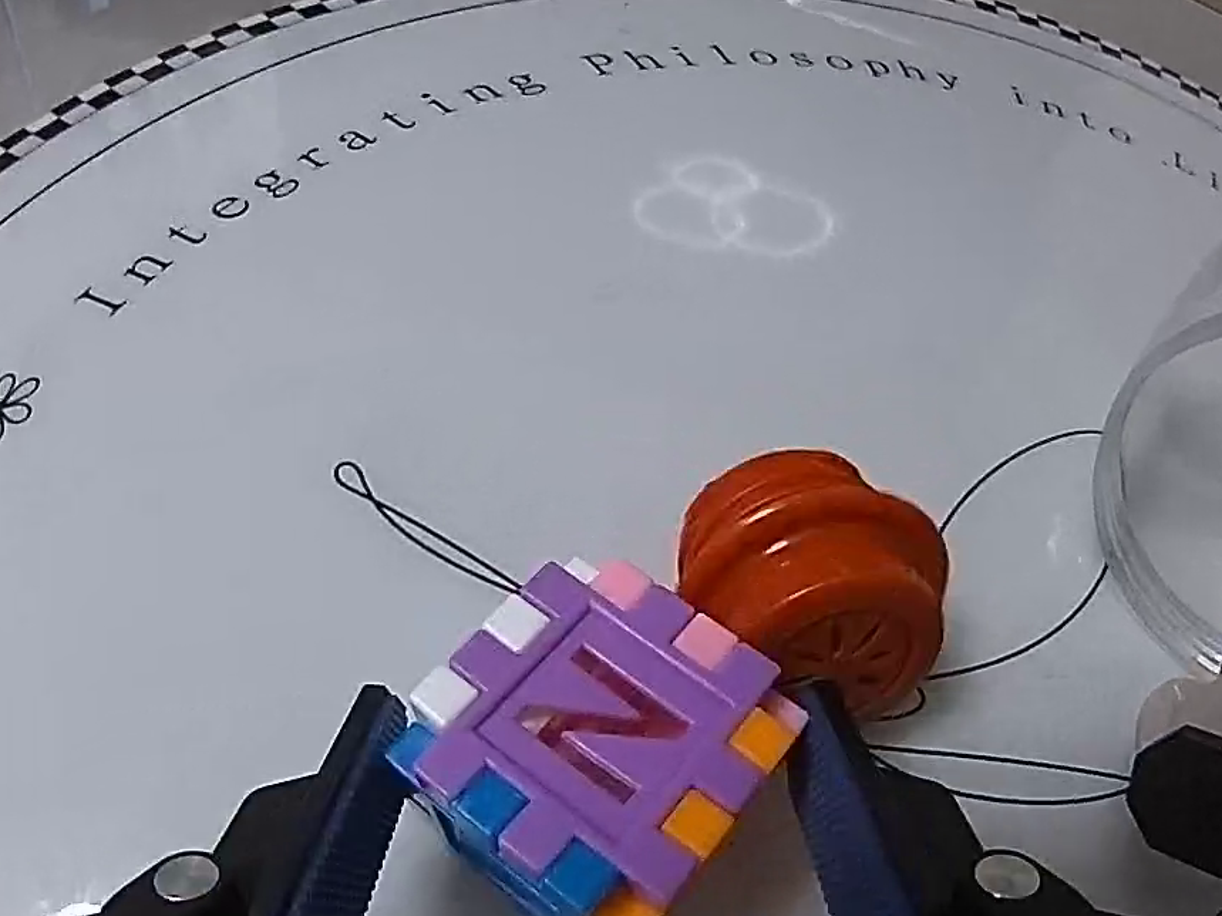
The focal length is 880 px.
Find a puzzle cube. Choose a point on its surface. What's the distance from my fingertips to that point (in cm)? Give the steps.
Where the fingertips would meet: pixel (600, 743), depth ≈ 13.1 cm
Puzzle cube: pixel (599, 731), depth ≈ 10.1 cm
Ahead = object depth − fingertip depth = 10.1 − 13.1 = -3.0 cm
Right of the fingertips ≈ 0.0 cm
Down from the fingertips ≈ -0.9 cm
Total distance = √(ahead² + right² + down²) = √((-3.0)² + 0.0² + (-0.9)²) = 3.1 cm
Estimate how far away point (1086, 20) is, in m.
0.837
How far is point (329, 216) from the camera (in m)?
0.222
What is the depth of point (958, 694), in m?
0.149
